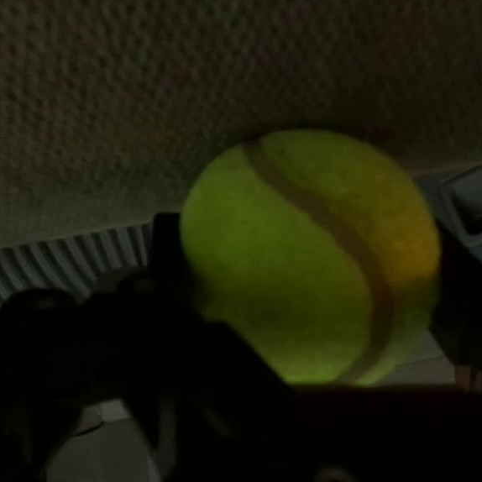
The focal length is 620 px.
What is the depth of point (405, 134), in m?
0.158
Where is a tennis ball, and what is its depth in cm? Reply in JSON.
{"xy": [310, 237], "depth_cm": 12.8}
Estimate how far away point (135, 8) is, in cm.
11.0
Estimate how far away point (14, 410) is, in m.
0.089
